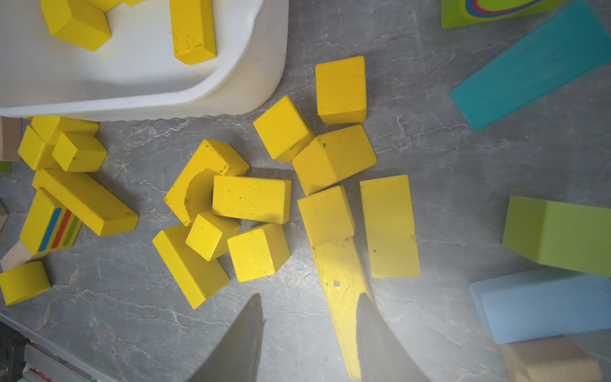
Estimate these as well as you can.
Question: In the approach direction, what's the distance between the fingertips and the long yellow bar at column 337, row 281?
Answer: ~4.2 cm

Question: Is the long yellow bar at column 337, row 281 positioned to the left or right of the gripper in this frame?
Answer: right

